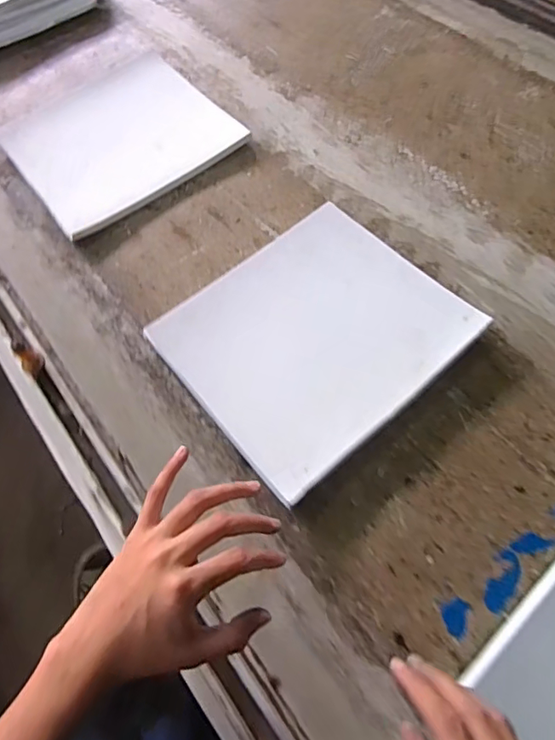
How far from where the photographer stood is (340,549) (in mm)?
467

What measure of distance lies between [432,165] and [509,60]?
0.851ft

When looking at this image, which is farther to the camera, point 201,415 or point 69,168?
point 69,168

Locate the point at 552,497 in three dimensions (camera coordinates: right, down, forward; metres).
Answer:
(0.228, 0.101, 0.493)

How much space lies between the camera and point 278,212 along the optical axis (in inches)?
23.69

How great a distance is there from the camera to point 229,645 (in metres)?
0.338

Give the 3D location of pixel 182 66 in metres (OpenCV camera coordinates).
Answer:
(-0.143, -0.464, 0.699)

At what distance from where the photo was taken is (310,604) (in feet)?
1.478

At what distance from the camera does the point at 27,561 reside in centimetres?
121.8

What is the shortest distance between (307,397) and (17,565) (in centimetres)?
104.3

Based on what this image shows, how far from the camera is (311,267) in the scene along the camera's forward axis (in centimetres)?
56.0

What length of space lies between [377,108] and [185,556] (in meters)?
0.624

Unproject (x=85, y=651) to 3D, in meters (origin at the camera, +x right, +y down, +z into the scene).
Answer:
(-0.119, 0.168, 0.330)

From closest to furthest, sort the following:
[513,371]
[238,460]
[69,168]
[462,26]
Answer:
[238,460], [513,371], [69,168], [462,26]

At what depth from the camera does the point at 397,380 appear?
1.667 ft

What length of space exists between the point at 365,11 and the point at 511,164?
37.7 cm

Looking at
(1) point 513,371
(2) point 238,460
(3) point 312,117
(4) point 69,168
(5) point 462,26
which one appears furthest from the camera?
(5) point 462,26

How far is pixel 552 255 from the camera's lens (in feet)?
1.955

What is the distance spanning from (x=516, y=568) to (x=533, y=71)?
66.0 centimetres

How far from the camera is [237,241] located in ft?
1.899

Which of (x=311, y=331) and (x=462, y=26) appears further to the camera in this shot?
(x=462, y=26)

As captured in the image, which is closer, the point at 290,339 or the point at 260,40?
the point at 290,339

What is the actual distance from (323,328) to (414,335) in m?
0.088
